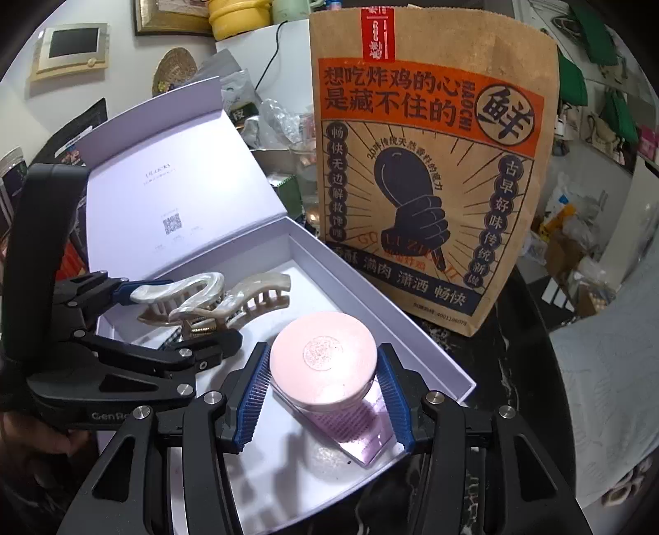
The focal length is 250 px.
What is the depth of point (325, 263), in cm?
21.4
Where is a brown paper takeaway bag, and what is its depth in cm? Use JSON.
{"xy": [435, 106], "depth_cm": 10.6}
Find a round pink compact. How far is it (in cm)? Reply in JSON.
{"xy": [323, 357], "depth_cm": 10.8}
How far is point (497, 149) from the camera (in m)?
0.10
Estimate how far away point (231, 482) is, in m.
0.12
